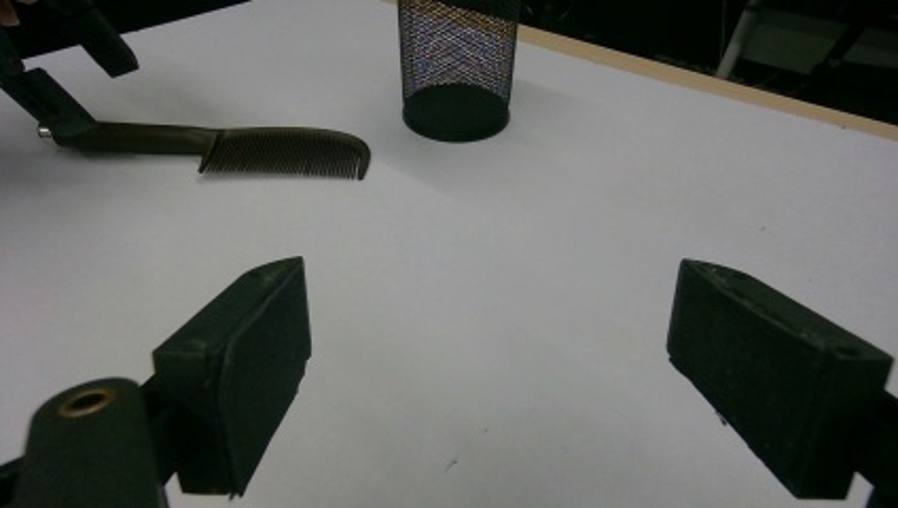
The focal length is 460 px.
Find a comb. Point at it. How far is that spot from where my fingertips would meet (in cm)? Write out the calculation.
Where the fingertips would meet: at (484, 280), depth ≈ 11.2 cm
Comb: at (276, 151), depth ≈ 31.1 cm
Forward = object depth − fingertip depth = 31.1 − 11.2 = 19.9 cm
Right of the fingertips ≈ -12.5 cm
Down from the fingertips ≈ -7.6 cm
Straight-line distance = √(forward² + right² + down²) = √(19.9² + (-12.5)² + (-7.6)²) = 24.7 cm
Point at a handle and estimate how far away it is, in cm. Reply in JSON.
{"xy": [123, 138], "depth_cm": 30.5}
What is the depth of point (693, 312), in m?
0.087
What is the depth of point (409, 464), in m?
0.173
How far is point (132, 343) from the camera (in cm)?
20.8
